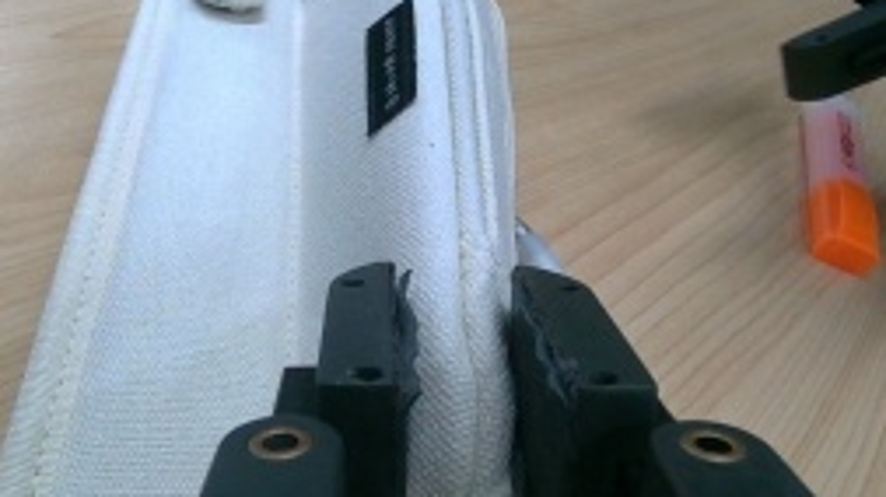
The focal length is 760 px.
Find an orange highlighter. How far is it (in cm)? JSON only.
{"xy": [842, 215], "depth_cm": 29.6}
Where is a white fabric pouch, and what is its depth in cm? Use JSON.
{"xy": [306, 155], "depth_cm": 21.2}
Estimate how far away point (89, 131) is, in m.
0.231
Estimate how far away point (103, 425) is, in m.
0.168
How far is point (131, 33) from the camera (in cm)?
24.7
